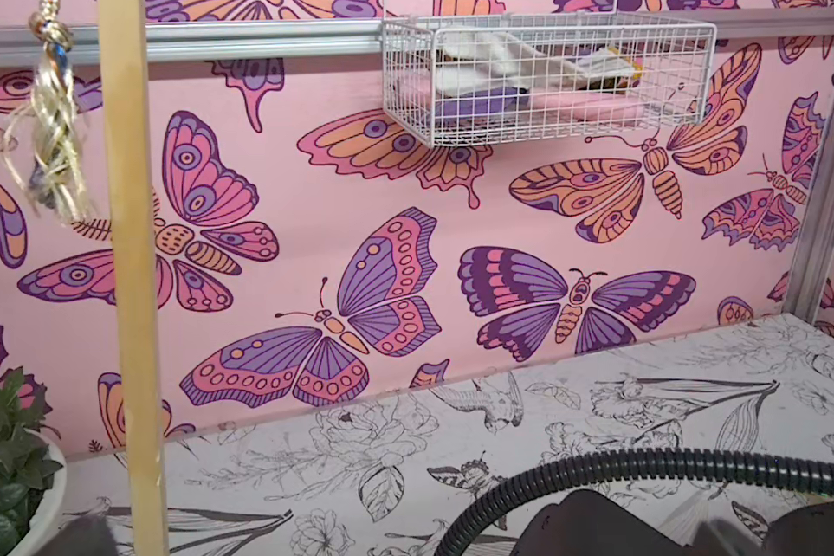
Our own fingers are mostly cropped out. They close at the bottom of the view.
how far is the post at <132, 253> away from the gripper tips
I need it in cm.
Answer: ~14 centimeters
